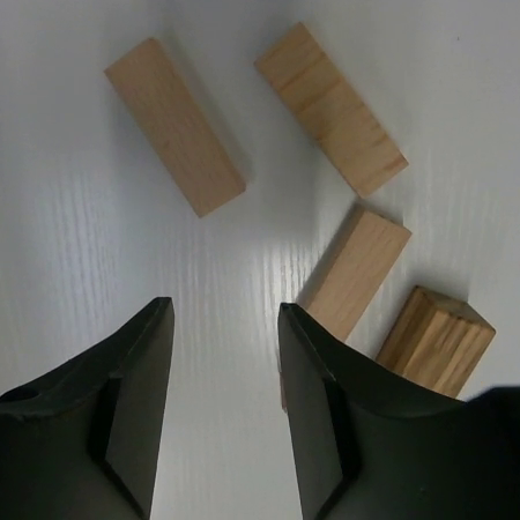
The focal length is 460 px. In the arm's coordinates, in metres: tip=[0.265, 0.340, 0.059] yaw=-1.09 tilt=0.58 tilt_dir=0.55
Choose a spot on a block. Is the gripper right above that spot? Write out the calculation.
Block: at (297, 68)
Going straight down, the gripper lands at: (230, 250)
Gap right in the picture: about 0.029 m
Gap up in the picture: about 0.081 m
Picture right, in the arm's axes = (cos(yaw), sin(yaw)) = (cos(-1.09), sin(-1.09)) = (0.462, -0.887)
Picture up, in the arm's axes = (-sin(yaw), cos(yaw)) = (0.887, 0.462)
Move = gap right * picture right + gap up * picture up = 0.029 * (0.462, -0.887) + 0.081 * (0.887, 0.462) = (0.085, 0.012) m
New position = tip + move = (0.265, 0.340) + (0.085, 0.012) = (0.350, 0.352) m
Length of the move = sqrt(0.085^2 + 0.012^2) = 0.086 m
Lined up (within 0.02 m)? 0.086 >= 0.02, so no
